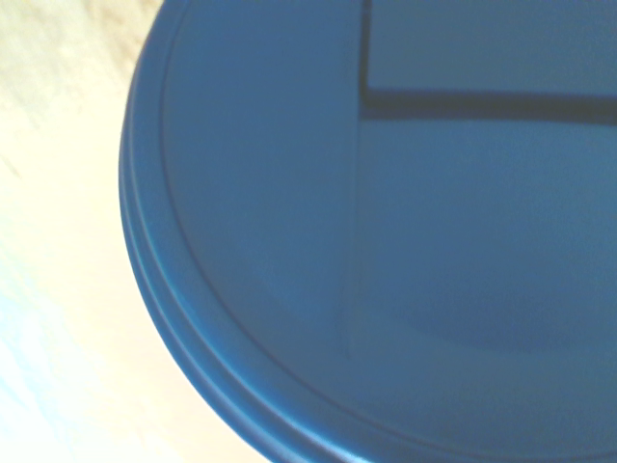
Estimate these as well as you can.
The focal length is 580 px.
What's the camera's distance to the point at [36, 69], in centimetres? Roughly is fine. Roughly 29 centimetres.
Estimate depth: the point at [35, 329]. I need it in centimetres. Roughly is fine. Roughly 40 centimetres.
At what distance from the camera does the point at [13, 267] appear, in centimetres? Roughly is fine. Roughly 36 centimetres.
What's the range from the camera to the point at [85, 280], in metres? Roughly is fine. Roughly 0.39 metres.
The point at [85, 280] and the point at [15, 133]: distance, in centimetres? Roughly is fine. Roughly 12 centimetres.
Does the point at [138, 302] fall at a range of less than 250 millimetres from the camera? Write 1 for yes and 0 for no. 0
